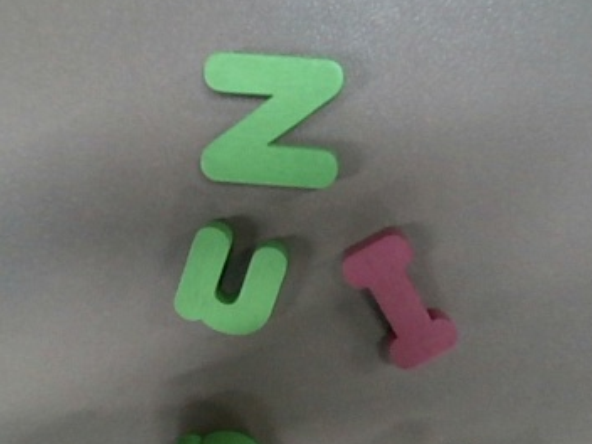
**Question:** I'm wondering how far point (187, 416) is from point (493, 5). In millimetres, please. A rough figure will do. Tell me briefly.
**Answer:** Straight line: 127 mm.

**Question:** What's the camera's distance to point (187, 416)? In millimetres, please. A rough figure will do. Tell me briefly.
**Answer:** 171 mm or so.

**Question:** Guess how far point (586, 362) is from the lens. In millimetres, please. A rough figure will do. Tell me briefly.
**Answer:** 163 mm from the camera.

